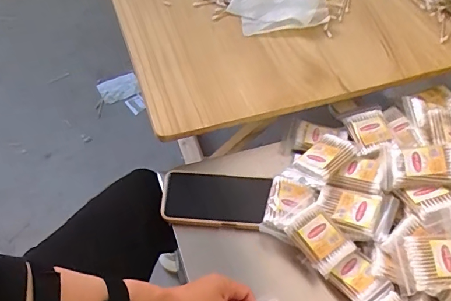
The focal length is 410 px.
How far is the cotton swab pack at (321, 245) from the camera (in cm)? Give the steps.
Edge pixels: (297, 217), (339, 263)
Physical size across the line of sight: about 7.6 cm
Size in the image = sqrt((339 - 297)^2 + (263 - 217)^2) = 62 px
Distance from the camera = focal length * physical size / size in the image = 410 * 7.6 / 62 = 50.3 cm
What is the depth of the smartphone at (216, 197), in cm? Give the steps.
Edge pixels: (163, 195), (267, 204)
Physical size across the line of sight: about 14.2 cm
Size in the image = sqrt((267 - 163)^2 + (204 - 195)^2) = 104 px
Distance from the camera = focal length * physical size / size in the image = 410 * 14.2 / 104 = 56.0 cm
